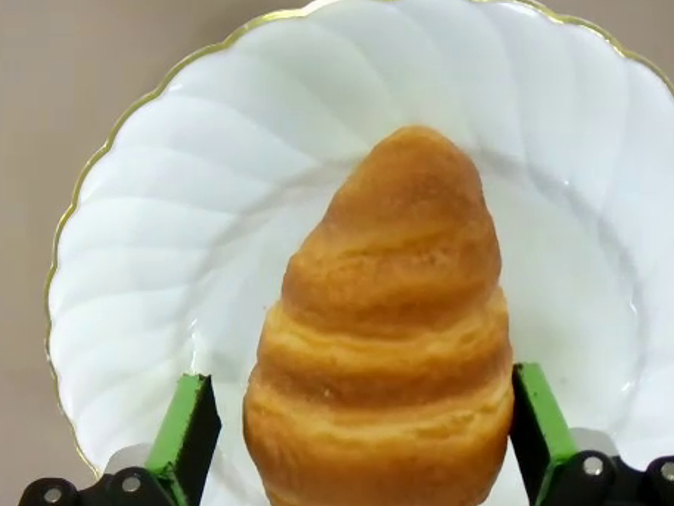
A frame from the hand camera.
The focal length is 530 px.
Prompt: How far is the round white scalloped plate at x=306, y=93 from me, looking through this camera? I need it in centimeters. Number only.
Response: 11.9

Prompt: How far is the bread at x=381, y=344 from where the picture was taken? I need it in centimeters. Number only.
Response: 11.1

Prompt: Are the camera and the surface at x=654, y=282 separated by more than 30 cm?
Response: no

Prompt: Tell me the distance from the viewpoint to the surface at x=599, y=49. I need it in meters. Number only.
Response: 0.108

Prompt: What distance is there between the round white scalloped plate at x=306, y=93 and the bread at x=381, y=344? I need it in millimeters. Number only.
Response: 59

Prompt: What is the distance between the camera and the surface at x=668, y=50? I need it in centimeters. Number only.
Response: 12.0

